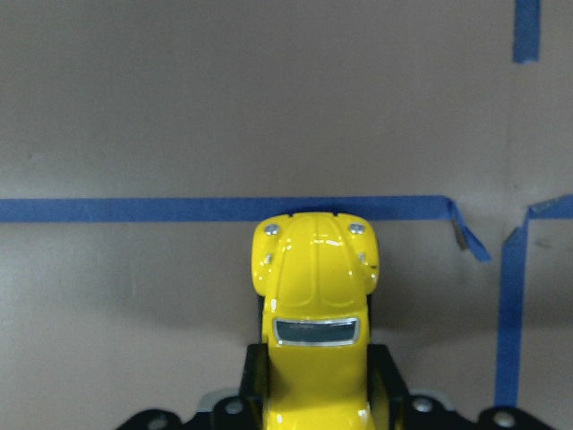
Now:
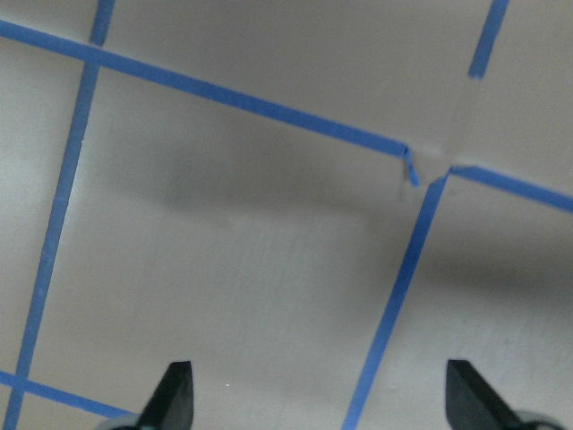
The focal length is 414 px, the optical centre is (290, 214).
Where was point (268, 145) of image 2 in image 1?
[235, 261]
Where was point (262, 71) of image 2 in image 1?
[191, 155]
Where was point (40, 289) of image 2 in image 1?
out of view
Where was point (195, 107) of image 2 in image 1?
[110, 238]
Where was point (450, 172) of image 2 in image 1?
[530, 216]
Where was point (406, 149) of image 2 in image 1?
[450, 202]
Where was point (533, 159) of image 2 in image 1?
out of view
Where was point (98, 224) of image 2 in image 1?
out of view
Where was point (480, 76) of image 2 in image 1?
[533, 56]
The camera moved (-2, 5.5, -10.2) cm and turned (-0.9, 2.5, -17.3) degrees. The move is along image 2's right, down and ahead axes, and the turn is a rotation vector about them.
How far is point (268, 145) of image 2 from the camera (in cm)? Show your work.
In image 1: (235, 261)
Lens distortion: small
With the camera's turn undone = (235, 261) rotated by (0.9, -2.5, 17.3) degrees = (206, 234)
Disparity in y = 234 − 145 = 89 px
Pixels from centre = 234 − 214 = 20 px
Depth = (focal length × move down − pixels from centre × move ahead) ÷ disparity = (414 × 5.5 − 20 × (-10.2)) ÷ 89 = (2277 − (-204)) ÷ 89 = 2481 ÷ 89 = 27.9 cm
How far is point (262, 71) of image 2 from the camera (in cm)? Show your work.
In image 1: (191, 155)
Lens distortion: small
With the camera's turn undone = (191, 155) rotated by (0.9, -2.5, 17.3) degrees = (195, 118)
Disparity in x = 195 − 262 = -67 px
Pixels from centre = 195 − 290 = -95 px
Depth = (focal length × move right − pixels from centre × move ahead) ÷ disparity = (414 × (-2) − (-95) × (-10.2)) ÷ (-67) = (-828 − 969) ÷ (-67) = -1797 ÷ (-67) = 26.8 cm
